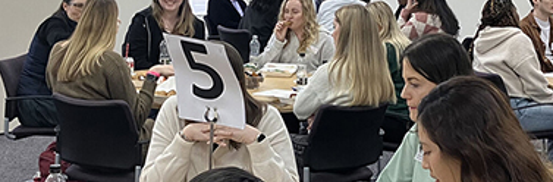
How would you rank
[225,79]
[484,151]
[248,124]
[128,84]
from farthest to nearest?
[128,84], [248,124], [225,79], [484,151]

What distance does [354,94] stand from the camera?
14.2 feet

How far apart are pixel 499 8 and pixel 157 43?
2403 millimetres

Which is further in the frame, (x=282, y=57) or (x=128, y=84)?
(x=282, y=57)

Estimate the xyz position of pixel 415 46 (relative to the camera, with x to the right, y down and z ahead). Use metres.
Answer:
(0.50, -0.16, 3.13)

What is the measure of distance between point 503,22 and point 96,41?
244cm

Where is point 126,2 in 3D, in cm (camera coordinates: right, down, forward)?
(-148, -88, 894)

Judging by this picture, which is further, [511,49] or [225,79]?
[511,49]

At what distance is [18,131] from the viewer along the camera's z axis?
497 centimetres

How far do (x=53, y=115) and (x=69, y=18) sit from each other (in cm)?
100

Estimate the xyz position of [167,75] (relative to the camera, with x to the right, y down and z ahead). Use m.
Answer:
(-0.66, -0.09, 5.42)

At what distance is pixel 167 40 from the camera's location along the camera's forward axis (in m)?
2.35

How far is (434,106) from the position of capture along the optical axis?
204 cm

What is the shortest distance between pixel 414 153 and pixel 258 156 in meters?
0.51

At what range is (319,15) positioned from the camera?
7210 millimetres

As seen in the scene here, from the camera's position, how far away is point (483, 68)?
210 inches

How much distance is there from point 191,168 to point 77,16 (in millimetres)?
3118

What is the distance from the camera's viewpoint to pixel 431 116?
6.64 feet

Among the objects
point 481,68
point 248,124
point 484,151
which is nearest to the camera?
point 484,151

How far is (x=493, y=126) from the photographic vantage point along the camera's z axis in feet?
6.43

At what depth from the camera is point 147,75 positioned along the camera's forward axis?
5.12 meters

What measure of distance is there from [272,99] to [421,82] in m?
1.83

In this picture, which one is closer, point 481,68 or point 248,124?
point 248,124
